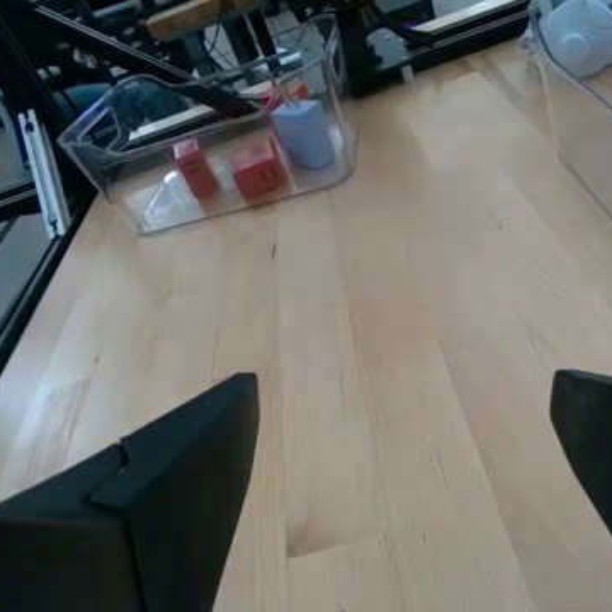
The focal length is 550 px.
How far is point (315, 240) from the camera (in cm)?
43.7
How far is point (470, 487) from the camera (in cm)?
24.2
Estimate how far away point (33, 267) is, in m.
0.564
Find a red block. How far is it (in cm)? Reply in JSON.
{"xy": [257, 167], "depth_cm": 50.0}
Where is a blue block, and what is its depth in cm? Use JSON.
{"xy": [300, 121], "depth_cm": 48.4}
